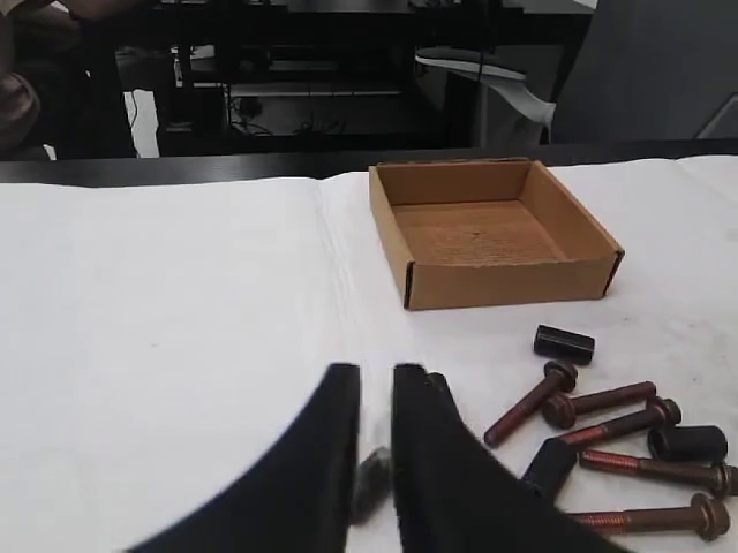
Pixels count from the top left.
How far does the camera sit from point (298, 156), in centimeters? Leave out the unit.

60.1

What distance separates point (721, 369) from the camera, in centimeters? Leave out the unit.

35.8

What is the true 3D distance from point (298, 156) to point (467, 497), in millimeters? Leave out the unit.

554

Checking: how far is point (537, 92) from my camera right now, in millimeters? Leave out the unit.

1409

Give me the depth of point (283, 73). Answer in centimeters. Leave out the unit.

300.6

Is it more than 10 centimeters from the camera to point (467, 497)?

Nope

